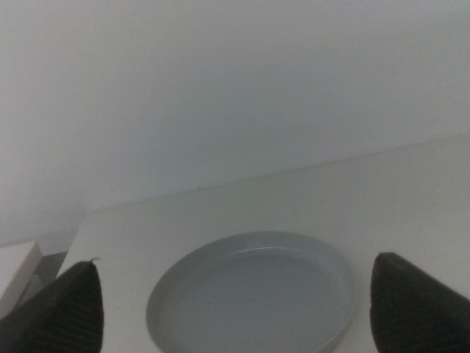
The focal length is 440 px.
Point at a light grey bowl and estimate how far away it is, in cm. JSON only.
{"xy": [256, 295], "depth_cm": 41.3}
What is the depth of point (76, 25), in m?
0.557
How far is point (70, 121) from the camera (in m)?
0.605
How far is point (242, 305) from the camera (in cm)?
40.5
